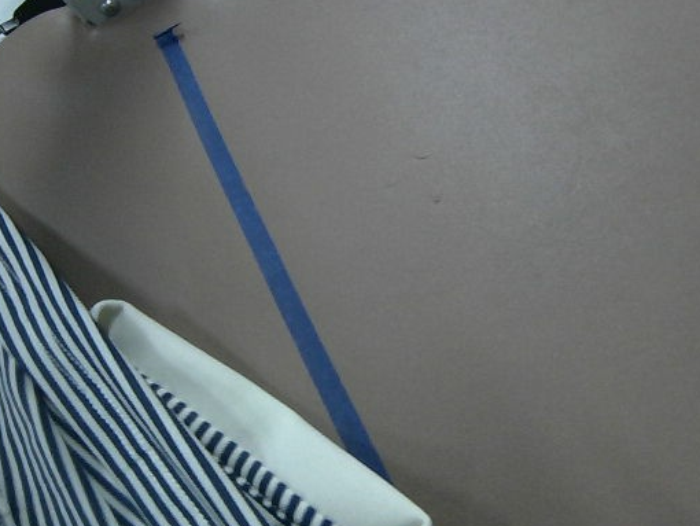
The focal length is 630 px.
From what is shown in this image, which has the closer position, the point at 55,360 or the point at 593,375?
the point at 593,375

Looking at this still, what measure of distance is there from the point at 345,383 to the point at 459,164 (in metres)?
0.102

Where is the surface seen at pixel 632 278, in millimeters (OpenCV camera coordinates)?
(104, 6, 233)

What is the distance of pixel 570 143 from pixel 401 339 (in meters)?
0.105

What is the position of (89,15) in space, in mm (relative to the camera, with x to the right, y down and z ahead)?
(-138, -132, 334)

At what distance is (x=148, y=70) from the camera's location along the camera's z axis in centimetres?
32.5

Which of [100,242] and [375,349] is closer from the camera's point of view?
[375,349]

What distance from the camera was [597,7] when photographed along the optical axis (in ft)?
0.893

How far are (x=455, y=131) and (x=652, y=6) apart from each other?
100 mm

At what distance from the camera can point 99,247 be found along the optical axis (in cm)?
29.8

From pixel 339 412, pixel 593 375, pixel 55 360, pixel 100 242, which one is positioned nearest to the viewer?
pixel 593 375

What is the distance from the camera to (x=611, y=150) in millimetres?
250

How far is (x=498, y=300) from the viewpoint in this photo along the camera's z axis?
243 mm

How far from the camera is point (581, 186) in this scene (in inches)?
9.81

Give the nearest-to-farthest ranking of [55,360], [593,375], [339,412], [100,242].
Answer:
[593,375]
[339,412]
[55,360]
[100,242]

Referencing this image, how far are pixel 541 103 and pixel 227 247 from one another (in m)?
0.149

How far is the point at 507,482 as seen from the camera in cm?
22.3

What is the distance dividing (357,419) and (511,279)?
0.261 feet

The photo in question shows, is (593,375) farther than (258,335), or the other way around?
(258,335)

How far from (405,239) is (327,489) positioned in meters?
0.100

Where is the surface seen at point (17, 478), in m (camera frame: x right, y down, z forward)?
(-0.134, 0.087, 0.261)

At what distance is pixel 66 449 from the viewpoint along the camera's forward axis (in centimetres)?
25.8

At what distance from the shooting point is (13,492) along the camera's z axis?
10.22 inches
